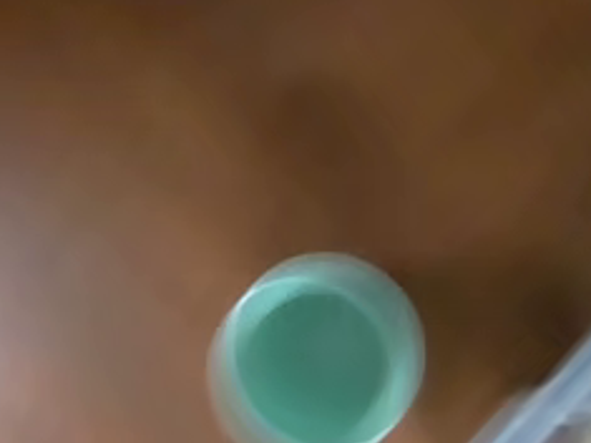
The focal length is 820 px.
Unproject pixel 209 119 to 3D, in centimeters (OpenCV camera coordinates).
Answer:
(-4.2, -5.0, 41.5)

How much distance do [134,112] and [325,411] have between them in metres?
0.180

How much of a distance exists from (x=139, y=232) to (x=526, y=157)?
194 millimetres

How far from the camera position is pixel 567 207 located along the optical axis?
0.386 m

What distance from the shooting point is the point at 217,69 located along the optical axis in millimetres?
416

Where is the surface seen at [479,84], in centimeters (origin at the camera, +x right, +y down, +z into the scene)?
(8.9, -6.6, 39.7)

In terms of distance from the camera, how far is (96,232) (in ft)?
1.380

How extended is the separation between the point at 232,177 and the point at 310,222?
45 mm

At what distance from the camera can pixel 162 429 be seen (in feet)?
1.346

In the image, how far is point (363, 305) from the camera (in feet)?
1.254

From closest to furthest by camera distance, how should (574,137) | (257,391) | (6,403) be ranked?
(257,391)
(574,137)
(6,403)

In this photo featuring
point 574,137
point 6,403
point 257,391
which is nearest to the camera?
point 257,391

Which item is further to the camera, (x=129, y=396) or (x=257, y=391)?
(x=129, y=396)

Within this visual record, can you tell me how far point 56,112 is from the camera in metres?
0.427

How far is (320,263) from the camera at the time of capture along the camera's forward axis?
40.3 centimetres

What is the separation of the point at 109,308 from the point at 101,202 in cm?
5.3

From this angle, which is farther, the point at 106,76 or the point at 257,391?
the point at 106,76

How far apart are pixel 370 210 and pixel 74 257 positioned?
15.2 centimetres

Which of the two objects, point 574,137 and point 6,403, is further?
point 6,403

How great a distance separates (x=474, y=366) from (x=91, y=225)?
8.01 inches

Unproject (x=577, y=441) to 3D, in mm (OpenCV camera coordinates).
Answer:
(113, 88, 314)

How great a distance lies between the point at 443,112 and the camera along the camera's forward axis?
1.306 feet

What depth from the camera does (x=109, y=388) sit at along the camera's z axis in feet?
1.363
